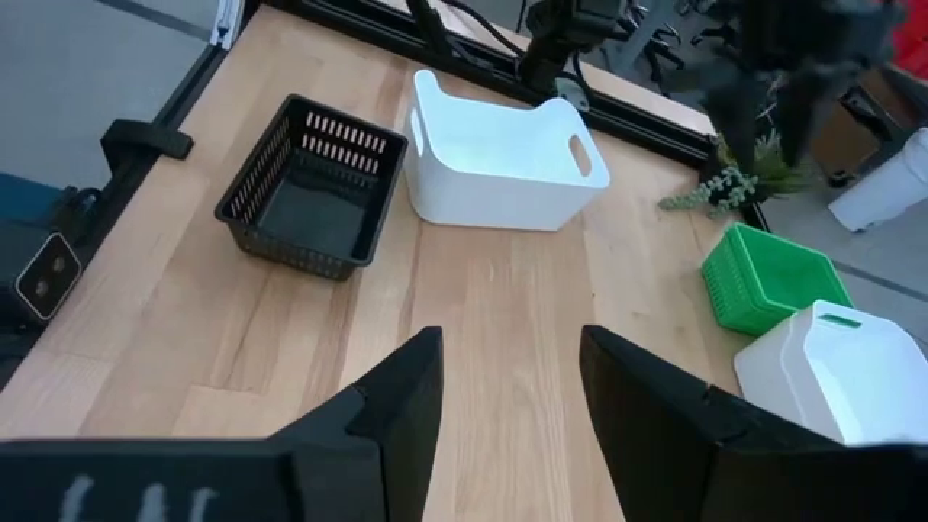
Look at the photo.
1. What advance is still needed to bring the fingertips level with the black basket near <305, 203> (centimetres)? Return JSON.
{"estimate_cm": 31.3}
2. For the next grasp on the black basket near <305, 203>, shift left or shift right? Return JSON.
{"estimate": "left"}
